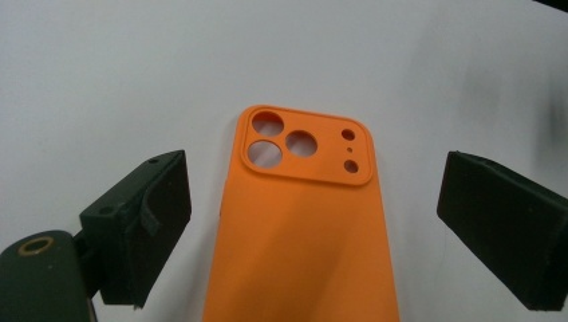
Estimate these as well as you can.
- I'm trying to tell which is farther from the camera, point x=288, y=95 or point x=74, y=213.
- point x=288, y=95
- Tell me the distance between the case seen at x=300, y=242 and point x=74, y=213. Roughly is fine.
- 10 cm
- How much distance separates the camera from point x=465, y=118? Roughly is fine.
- 20 cm
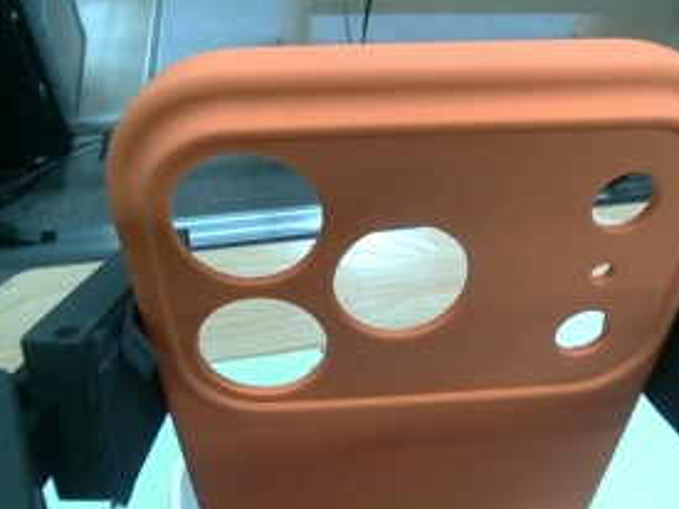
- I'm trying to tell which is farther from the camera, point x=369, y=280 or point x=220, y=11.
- point x=220, y=11
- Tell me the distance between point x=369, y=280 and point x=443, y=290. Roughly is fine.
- 5 cm
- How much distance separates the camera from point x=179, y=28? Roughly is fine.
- 202 cm
